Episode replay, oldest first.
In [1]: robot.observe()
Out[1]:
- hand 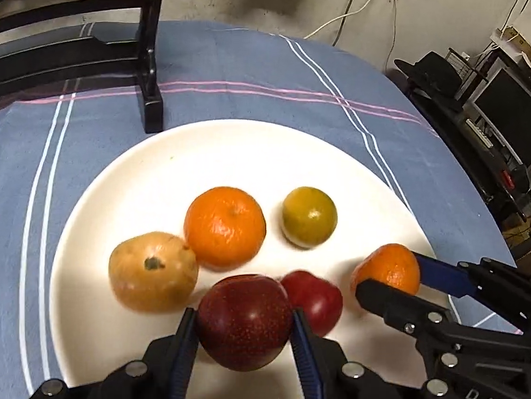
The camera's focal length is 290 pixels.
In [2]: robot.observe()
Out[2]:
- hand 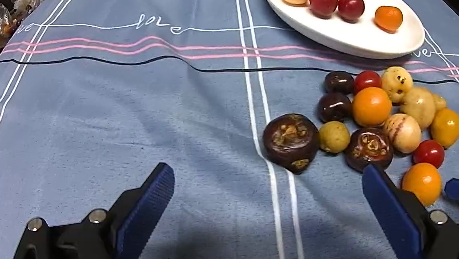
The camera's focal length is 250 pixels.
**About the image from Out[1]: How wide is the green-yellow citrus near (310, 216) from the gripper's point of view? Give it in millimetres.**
36 millimeters

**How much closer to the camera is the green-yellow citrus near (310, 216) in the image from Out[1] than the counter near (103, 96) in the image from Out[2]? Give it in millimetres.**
28 millimeters

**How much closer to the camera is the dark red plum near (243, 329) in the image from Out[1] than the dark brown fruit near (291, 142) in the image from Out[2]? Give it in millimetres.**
74 millimeters

